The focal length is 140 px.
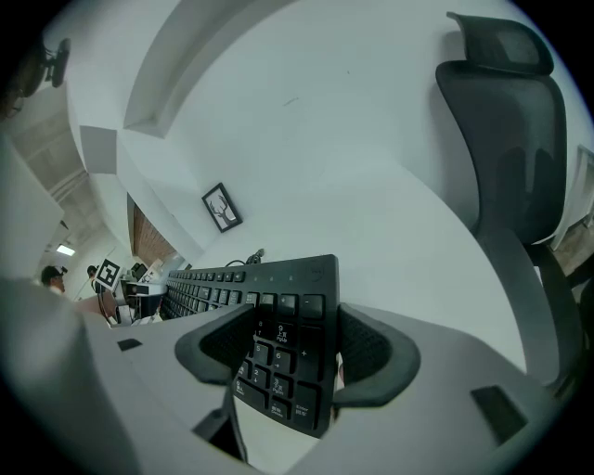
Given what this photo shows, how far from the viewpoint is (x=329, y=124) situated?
0.333 metres

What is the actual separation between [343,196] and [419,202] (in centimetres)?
17.4

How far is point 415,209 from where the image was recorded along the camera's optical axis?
0.188m

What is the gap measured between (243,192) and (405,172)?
564 mm

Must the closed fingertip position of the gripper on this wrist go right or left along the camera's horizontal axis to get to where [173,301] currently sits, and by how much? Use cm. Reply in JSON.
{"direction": "left", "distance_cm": 19.1}

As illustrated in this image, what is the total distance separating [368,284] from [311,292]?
0.093 m

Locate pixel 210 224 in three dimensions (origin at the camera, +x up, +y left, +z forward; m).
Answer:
(0.050, 0.429, 0.631)

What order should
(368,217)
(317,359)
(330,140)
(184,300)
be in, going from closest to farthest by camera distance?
(317,359) < (184,300) < (368,217) < (330,140)

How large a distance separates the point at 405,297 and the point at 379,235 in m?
0.102

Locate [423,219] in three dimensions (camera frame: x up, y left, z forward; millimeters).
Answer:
(22, -188, 166)

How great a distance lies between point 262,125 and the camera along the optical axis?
0.371m

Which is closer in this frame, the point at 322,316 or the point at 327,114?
the point at 322,316

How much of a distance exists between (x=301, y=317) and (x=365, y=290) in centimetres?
9.3

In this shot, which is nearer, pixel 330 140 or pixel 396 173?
pixel 396 173

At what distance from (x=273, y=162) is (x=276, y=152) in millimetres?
37

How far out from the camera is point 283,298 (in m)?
0.102

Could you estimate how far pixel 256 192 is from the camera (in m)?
0.542

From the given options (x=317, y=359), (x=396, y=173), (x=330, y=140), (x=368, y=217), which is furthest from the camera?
(x=330, y=140)

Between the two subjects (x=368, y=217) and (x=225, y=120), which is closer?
(x=368, y=217)

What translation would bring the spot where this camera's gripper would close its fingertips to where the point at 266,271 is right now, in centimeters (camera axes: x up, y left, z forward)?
(2.2, 1.8, 0.9)

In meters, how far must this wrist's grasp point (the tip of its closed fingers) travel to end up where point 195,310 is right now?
0.123

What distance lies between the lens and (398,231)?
17.9 cm

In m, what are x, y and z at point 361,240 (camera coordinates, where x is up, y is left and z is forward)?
(-0.010, -0.100, 0.205)

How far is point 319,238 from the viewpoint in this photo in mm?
260

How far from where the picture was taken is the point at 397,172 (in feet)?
0.974

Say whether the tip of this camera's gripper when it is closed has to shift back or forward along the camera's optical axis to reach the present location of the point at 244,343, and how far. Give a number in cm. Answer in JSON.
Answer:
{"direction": "back", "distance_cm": 2.0}

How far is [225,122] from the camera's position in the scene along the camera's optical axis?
1.243 ft
